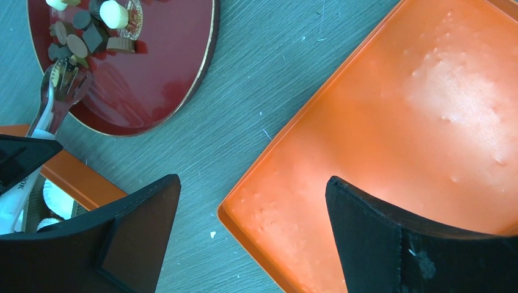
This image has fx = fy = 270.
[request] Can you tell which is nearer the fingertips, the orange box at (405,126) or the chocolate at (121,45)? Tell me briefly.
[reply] Go with the orange box.
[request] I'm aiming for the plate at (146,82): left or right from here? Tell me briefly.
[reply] My answer: left.
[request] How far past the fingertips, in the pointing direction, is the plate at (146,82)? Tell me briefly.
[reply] 20 cm forward.
